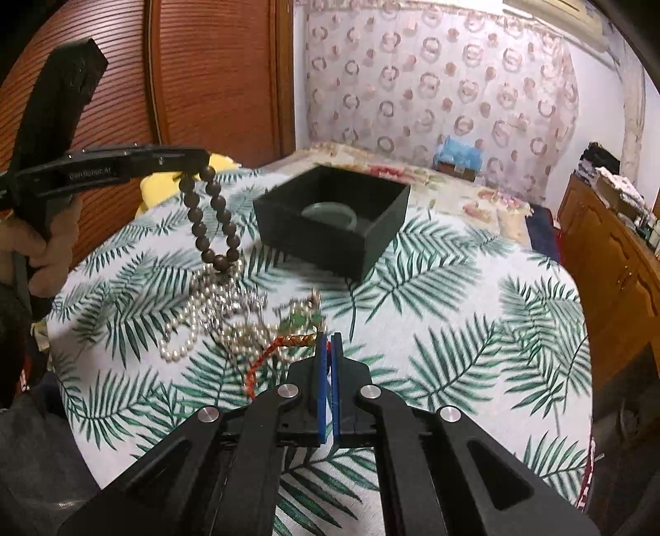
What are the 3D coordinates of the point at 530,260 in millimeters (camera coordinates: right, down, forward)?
(266, -23, 258)

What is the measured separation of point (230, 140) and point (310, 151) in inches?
19.11

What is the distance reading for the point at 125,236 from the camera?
1.048 feet

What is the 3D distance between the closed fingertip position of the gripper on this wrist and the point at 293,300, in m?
0.101

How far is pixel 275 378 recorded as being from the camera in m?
0.170

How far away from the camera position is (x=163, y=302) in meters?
0.221

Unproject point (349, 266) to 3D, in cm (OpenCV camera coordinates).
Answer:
(1.8, -1.1, 22.8)

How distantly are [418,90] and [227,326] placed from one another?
2.123 metres

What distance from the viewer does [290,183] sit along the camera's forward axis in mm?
283

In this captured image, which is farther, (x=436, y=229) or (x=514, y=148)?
(x=514, y=148)

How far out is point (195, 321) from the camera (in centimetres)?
20.1

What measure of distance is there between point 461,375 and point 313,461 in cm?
12.3

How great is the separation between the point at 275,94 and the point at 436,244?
134.7 cm

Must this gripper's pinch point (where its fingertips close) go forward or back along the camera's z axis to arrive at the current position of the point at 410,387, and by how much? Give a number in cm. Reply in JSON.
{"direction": "forward", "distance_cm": 3.3}

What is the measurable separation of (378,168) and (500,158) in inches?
45.92

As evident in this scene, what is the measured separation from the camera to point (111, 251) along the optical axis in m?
0.291

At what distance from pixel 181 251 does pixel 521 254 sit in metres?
0.442

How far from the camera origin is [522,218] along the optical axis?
0.939 m

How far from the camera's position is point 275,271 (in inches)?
9.89

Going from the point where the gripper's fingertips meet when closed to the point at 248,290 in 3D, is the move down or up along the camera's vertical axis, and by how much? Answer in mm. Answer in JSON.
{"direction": "up", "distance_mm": 25}

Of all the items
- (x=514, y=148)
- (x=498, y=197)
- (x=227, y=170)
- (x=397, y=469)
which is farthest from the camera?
(x=514, y=148)

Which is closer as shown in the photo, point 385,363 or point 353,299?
point 385,363

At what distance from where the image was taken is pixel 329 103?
1873 millimetres

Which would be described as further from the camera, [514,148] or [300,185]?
[514,148]

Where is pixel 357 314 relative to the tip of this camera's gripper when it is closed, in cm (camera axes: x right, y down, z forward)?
(2.3, -0.6, 8.2)

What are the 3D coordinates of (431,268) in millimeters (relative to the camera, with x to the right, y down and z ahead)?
(107, -10, 251)

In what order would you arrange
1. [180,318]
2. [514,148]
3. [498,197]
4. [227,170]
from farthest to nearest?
[514,148], [498,197], [227,170], [180,318]
